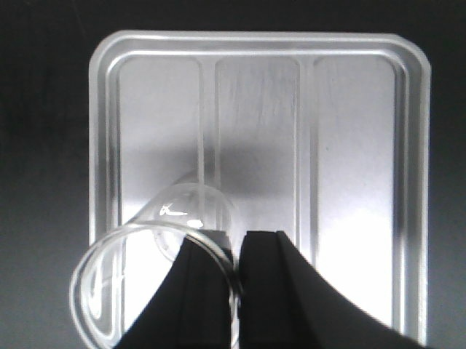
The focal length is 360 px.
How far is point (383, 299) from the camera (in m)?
0.17
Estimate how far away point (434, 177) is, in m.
0.17
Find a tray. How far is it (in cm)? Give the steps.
Location: (304, 123)
Edge pixels: (90, 185), (427, 188)
Size in the image = √((427 - 90)² + (188 - 185)²) = 337 px
Physical size ≈ 15.6 cm
Distance = focal length × physical size / size in the image = 360 × 15.6 / 337 = 16.7 cm
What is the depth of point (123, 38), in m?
0.17
